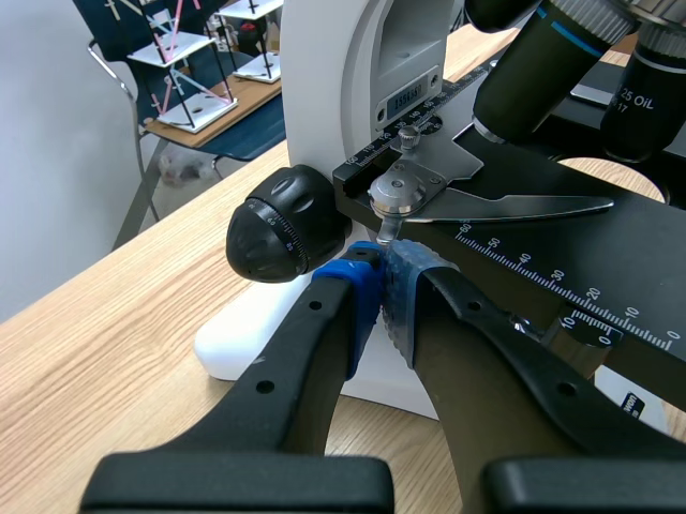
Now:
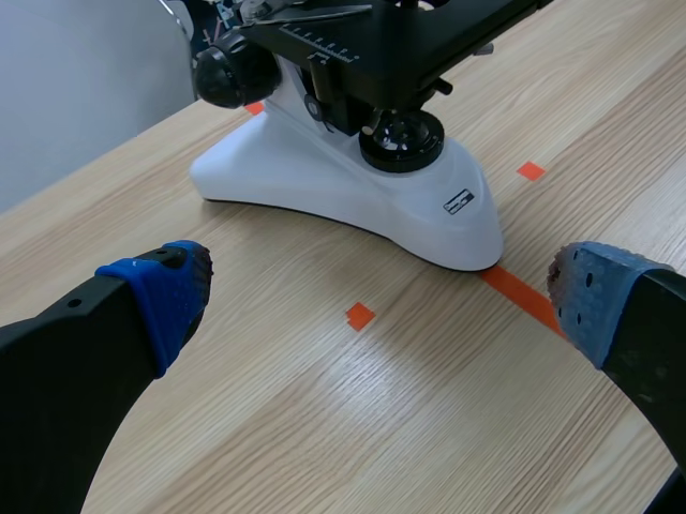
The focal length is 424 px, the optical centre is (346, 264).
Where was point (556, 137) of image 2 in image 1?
hidden
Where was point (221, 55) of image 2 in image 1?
[271, 212]
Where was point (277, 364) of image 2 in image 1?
out of view
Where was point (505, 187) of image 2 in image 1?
hidden
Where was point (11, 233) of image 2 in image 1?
out of view
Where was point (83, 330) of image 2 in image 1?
on the gripper
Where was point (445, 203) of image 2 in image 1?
hidden
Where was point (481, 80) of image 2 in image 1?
hidden
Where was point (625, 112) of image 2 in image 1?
out of view
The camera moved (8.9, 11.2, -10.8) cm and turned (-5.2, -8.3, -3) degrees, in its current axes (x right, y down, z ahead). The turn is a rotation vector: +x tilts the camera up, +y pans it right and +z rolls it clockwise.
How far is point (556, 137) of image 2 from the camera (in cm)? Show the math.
Same point in image 1: hidden, so can't triangulate
Depth ~ 40.9 cm
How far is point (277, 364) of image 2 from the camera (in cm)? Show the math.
Same point in image 1: out of view, so can't triangulate
Depth ~ 31.4 cm
